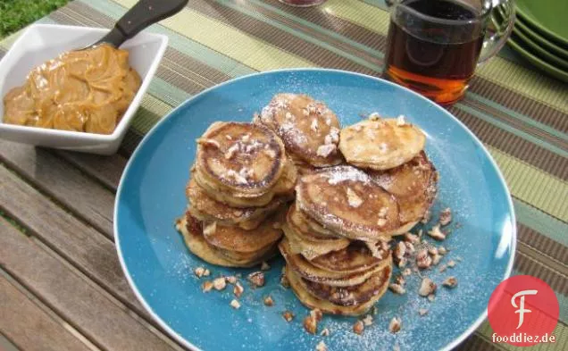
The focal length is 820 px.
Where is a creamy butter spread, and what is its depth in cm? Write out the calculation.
Pixel: (75, 91)
Edge pixels: (5, 111), (137, 75)
Apparent size = sqrt((137 - 5)**2 + (111 - 75)**2) = 137 px
Actual size ~ 10.6 cm
Distance from the camera = focal length * actual size / apparent size = 820 * 10.6 / 137 = 63.4 cm
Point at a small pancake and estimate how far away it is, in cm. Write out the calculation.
Pixel: (321, 273)
Edge pixels: (280, 253), (368, 278)
Apparent size = sqrt((368 - 280)**2 + (278 - 253)**2) = 91 px
Actual size ~ 5.9 cm
Distance from the camera = focal length * actual size / apparent size = 820 * 5.9 / 91 = 53.2 cm
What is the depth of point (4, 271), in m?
0.583
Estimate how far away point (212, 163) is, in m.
0.538
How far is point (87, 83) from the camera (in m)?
0.639
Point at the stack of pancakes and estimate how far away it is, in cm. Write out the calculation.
Pixel: (324, 206)
Edge pixels: (187, 188), (430, 206)
Apparent size = sqrt((430 - 187)**2 + (206 - 188)**2) = 244 px
Actual size ~ 16.2 cm
Distance from the camera = focal length * actual size / apparent size = 820 * 16.2 / 244 = 54.4 cm
